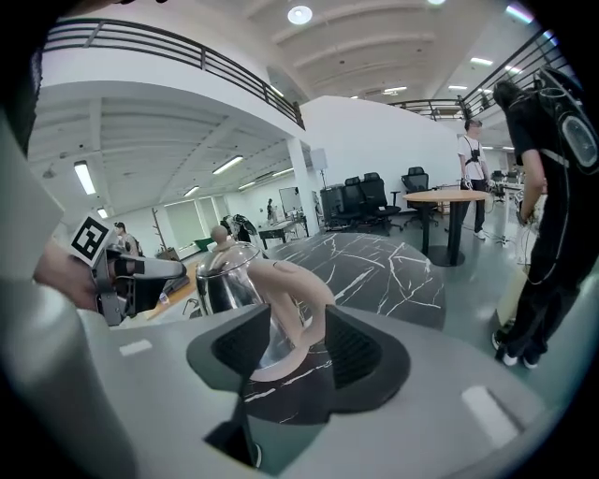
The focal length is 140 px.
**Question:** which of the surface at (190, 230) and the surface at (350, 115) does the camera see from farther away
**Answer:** The surface at (190, 230).

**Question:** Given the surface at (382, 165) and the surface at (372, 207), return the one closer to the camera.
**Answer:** The surface at (372, 207).

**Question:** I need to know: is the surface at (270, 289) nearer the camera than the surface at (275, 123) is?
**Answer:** Yes.

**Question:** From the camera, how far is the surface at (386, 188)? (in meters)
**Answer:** About 3.08 m.

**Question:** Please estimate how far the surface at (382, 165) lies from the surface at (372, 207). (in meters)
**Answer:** About 1.51 m.

